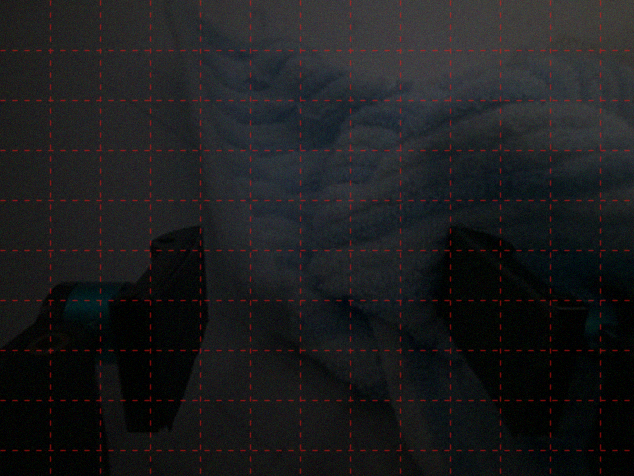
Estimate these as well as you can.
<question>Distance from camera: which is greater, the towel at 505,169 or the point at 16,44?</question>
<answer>the point at 16,44</answer>
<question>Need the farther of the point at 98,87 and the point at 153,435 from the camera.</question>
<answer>the point at 98,87</answer>
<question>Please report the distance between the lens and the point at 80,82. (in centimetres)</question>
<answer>16.4 cm</answer>
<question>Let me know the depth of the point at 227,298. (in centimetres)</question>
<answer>10.7 cm</answer>
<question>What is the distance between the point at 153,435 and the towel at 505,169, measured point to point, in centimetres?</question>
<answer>10.0 cm</answer>
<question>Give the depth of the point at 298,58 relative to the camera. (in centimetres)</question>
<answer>16.4 cm</answer>
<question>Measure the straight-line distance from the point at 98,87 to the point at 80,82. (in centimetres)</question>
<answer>0.8 cm</answer>
